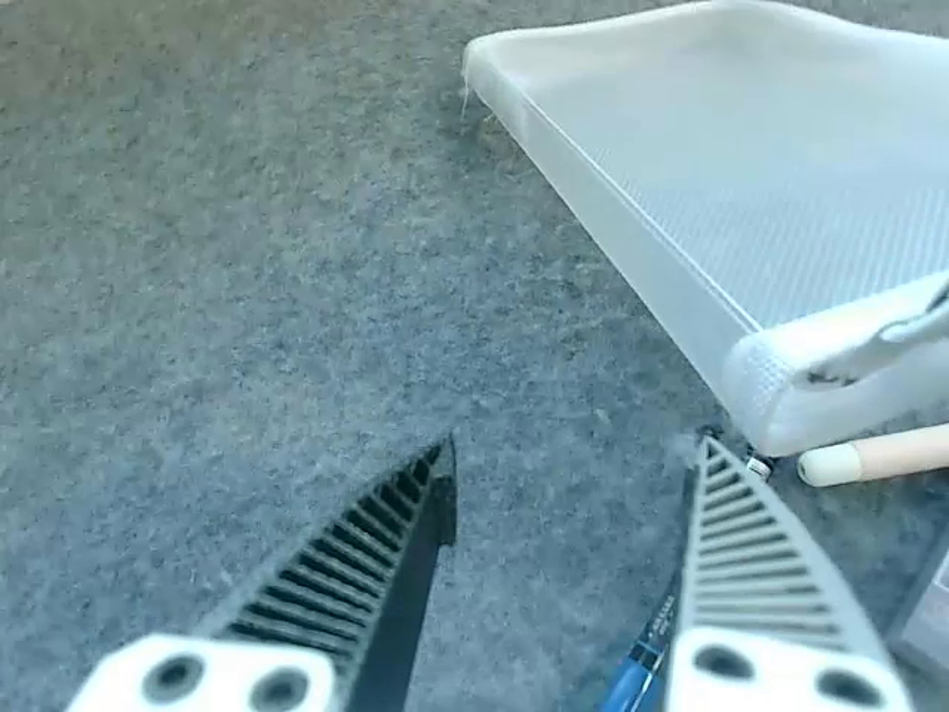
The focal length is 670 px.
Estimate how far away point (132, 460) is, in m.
0.244
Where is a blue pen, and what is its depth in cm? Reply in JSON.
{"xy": [639, 677], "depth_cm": 18.8}
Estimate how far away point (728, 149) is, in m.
0.283
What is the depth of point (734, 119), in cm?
29.5
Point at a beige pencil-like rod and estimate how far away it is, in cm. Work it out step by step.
Location: (890, 453)
Endpoints: (871, 438), (878, 479)
Apparent size = √((878 - 871)² + (479 - 438)²) = 42 px
Actual size ≈ 1.2 cm
Distance from the camera = focal length × actual size / apparent size = 670 × 1.2 / 42 = 19.1 cm
